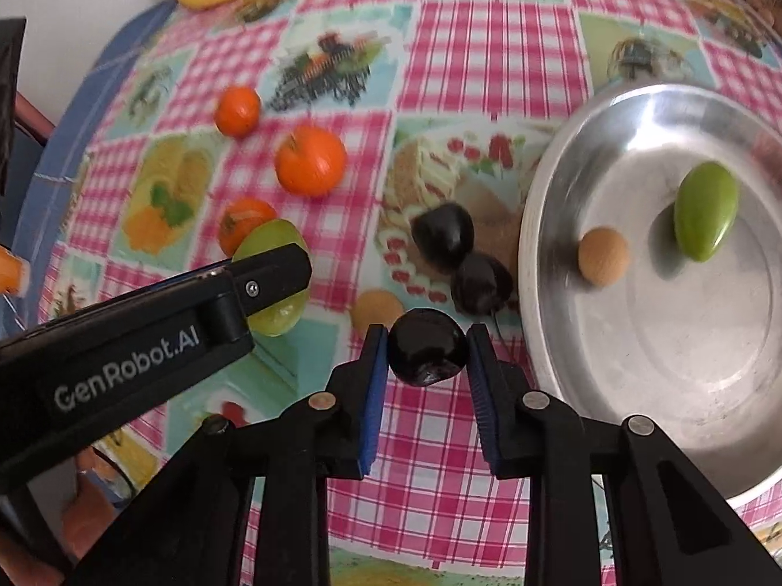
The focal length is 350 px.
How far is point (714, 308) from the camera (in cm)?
14.3
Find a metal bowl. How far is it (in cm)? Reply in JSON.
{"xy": [650, 348], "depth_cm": 14.5}
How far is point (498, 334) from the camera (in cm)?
16.0
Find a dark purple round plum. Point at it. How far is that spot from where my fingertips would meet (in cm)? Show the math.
Where the fingertips would meet: pixel (426, 341), depth ≈ 12.9 cm
Dark purple round plum: pixel (481, 286), depth ≈ 15.0 cm
Ahead = object depth − fingertip depth = 15.0 − 12.9 = 2.1 cm
Right of the fingertips ≈ 2.4 cm
Down from the fingertips ≈ -1.8 cm
Straight-line distance = √(ahead² + right² + down²) = √(2.1² + 2.4² + (-1.8)²) = 3.7 cm
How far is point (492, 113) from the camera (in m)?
0.199
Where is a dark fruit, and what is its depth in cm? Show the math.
Position in the image: (426, 346)
Edges: (412, 309), (437, 381)
Span in the image = √((437 − 412)² + (381 − 309)²) = 76 px
Real span ≈ 2.6 cm
Depth = focal length × real span / span in the image = 350 × 2.6 / 76 = 12.0 cm
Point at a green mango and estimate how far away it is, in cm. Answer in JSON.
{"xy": [708, 193], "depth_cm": 13.1}
